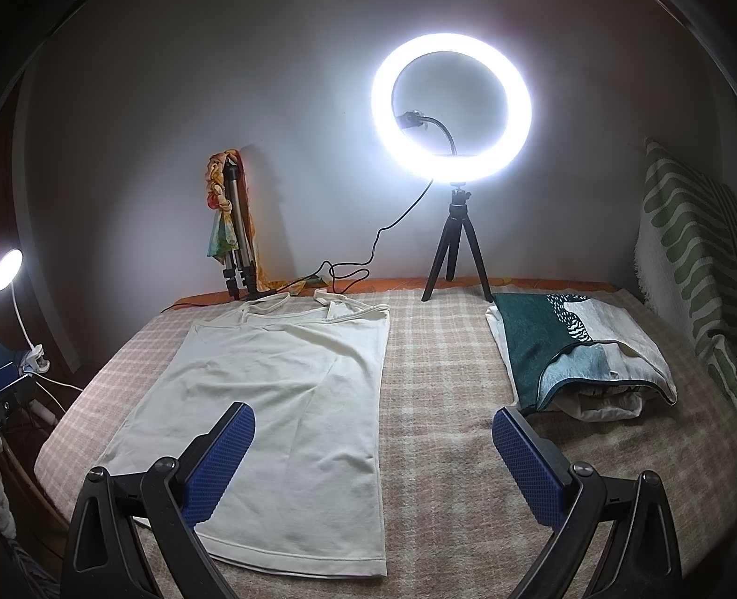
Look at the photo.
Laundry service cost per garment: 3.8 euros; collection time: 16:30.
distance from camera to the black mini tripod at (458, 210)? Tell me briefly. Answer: The black mini tripod at (458, 210) sits about 46.6 centimeters away.
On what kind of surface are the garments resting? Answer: A checked fabric cover
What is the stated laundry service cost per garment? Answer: 3.8 euros
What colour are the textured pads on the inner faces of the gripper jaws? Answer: Blue
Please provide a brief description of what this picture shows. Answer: Two gripper jaws extend towards a sleeveless garment laid flat and a folded garment, with a lit ring light on a tripod standing behind them.
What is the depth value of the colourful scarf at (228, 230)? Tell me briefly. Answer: About 54.3 centimeters.
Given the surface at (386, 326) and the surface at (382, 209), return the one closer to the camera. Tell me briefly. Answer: Looks like the surface at (386, 326).
